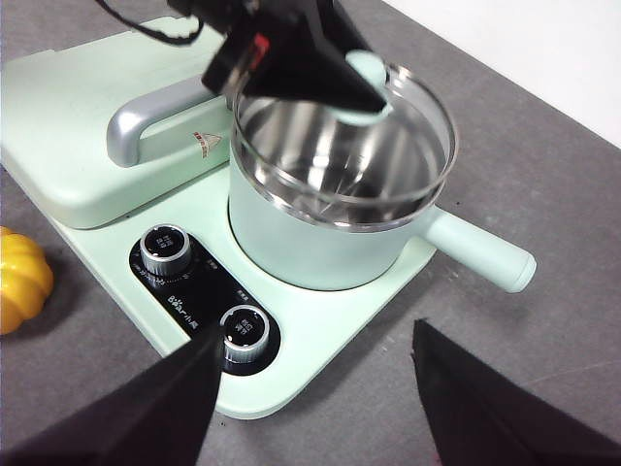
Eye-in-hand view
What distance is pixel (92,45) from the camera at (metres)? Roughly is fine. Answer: 0.40 metres
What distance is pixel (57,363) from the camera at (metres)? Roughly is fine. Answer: 0.32 metres
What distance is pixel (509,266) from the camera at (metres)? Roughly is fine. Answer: 0.30 metres
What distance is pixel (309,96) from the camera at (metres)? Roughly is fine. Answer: 0.27 metres
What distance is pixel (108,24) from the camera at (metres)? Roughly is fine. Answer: 0.57 metres
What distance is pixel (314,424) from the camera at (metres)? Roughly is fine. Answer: 0.33 metres
